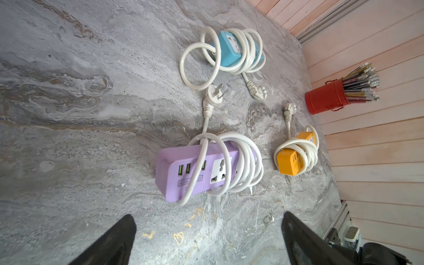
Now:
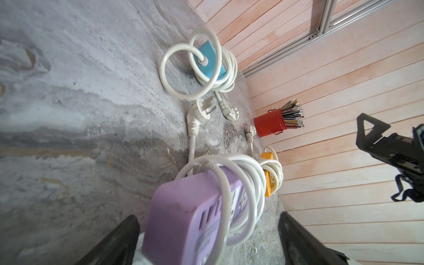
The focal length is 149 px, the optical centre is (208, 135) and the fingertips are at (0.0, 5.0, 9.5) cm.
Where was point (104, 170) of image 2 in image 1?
[140, 139]
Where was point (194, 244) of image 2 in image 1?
[177, 182]
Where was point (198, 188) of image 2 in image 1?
[184, 152]
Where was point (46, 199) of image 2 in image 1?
[114, 150]
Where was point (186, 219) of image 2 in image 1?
[167, 166]
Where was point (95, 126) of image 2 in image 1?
[135, 115]
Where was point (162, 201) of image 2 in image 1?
[161, 157]
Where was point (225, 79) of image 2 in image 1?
[241, 63]
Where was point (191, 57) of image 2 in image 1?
[204, 51]
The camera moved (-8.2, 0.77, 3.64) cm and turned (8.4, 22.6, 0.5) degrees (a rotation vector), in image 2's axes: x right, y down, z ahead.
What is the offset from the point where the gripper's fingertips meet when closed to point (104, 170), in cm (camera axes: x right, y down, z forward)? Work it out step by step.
In image 1: (140, 139)
Lens distortion: small
With the camera's turn undone = (140, 139) rotated by (-8.4, -22.6, -0.5) degrees = (45, 168)
Disparity in x = 45 - 104 = -59 px
Pixels from centre = 45 - 208 = -163 px
Depth = (focal length * move right - pixels from centre * move ahead) / disparity = (149 * (-8.2) - (-163) * 3.64) / (-59) = (-1221.8 - (-593.32)) / (-59) = -628.48 / (-59) = 10.7 cm
Right of the camera ~ -7.5 cm
Down from the camera ~ 2.3 cm
Offset = (right, down, depth) - fingertips = (-7.5, 2.3, 10.7) - (0.0, 5.0, 9.5) = (-7.5, -2.7, 1.2) cm
Would closing now pinch that exact spot? no
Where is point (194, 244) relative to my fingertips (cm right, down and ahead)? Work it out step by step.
In image 1: (177, 182)
Lens distortion: small
With the camera's turn undone = (177, 182) rotated by (-8.4, -22.6, -0.5) degrees = (102, 220)
Disparity in x = 102 - 194 = -92 px
Pixels from centre = 102 - 208 = -106 px
Depth = (focal length * move right - pixels from centre * move ahead) / disparity = (149 * (-8.2) - (-106) * 3.64) / (-92) = (-1221.8 - (-385.84)) / (-92) = -835.96 / (-92) = 9.1 cm
Right of the camera ~ -0.8 cm
Down from the camera ~ 6.2 cm
Offset = (right, down, depth) - fingertips = (-0.8, 6.2, 9.1) - (0.0, 5.0, 9.5) = (-0.8, 1.2, -0.4) cm
Would closing now pinch that exact spot? yes
